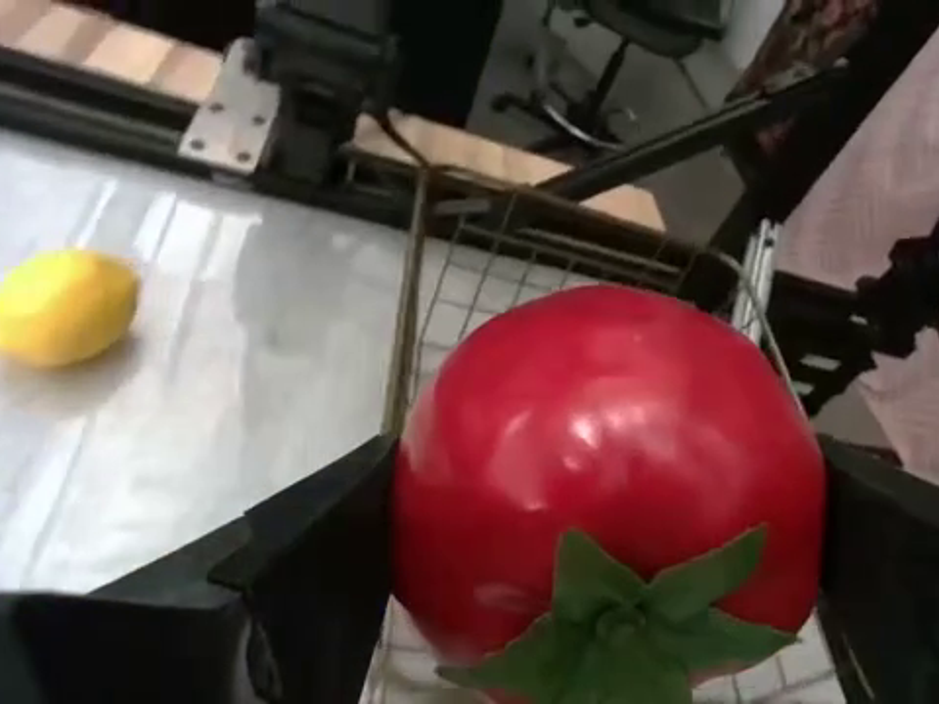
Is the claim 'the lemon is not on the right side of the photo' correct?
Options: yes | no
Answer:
yes
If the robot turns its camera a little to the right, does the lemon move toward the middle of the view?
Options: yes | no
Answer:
no
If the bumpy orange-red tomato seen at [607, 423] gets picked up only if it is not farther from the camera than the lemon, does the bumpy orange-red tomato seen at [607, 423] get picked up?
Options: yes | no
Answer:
yes
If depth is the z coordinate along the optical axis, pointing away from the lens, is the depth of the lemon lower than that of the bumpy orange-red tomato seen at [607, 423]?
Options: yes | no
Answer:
no
